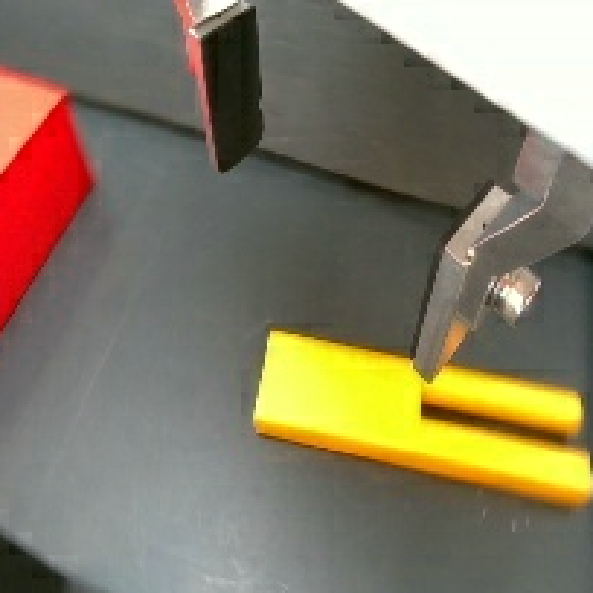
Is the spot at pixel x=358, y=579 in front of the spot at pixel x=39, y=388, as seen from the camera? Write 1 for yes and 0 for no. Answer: 1
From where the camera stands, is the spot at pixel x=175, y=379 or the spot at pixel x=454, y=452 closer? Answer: the spot at pixel x=454, y=452
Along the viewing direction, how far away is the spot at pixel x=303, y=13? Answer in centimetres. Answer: 27.7 centimetres
